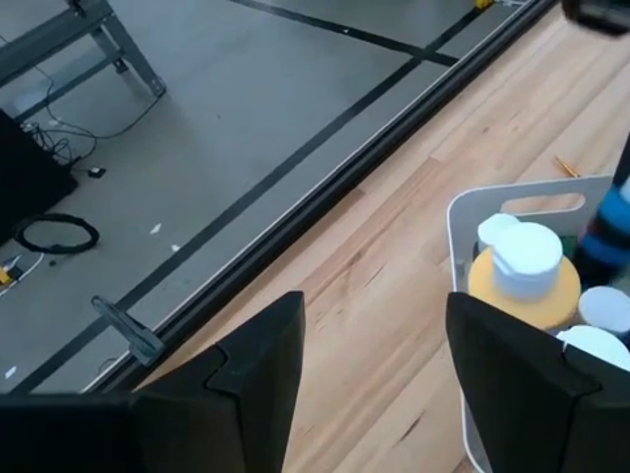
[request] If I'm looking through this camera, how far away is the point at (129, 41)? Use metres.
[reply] 2.38
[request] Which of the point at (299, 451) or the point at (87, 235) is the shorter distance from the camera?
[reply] point at (299, 451)
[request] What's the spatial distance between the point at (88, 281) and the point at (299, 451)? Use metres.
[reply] 1.69
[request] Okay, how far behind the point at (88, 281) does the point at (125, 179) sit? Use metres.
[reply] 0.37
